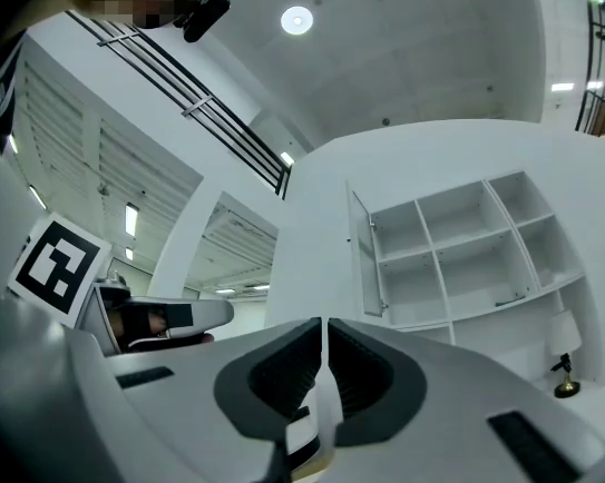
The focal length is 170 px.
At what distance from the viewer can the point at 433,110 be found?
3.059m

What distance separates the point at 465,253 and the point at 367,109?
4.988 metres

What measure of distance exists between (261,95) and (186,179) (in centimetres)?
288.3

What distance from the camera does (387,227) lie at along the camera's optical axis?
101.7cm

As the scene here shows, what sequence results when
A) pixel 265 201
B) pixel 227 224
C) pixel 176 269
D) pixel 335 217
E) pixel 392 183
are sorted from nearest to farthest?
pixel 176 269 → pixel 392 183 → pixel 335 217 → pixel 265 201 → pixel 227 224

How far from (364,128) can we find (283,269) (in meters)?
4.947

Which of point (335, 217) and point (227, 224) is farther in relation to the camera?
point (227, 224)

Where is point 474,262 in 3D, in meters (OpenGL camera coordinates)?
(0.904, -0.115, -0.628)

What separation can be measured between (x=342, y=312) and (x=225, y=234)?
7.748 feet

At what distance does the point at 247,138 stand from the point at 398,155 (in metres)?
2.187

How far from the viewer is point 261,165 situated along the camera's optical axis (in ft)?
7.726

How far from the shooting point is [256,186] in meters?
1.895

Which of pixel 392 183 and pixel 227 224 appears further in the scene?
pixel 227 224

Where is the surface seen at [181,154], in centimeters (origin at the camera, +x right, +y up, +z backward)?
(-112.4, 78.3, -128.0)

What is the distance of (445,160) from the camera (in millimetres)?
985

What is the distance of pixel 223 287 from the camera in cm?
561.8

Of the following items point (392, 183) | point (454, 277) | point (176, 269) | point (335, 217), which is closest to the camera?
point (454, 277)

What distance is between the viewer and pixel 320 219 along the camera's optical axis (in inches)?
62.81

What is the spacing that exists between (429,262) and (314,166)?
194.8 cm

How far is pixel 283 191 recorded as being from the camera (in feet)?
8.118

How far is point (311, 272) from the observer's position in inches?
53.78

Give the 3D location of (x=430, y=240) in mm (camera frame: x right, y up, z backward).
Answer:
(583, 1, -641)

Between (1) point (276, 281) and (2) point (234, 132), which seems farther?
(2) point (234, 132)
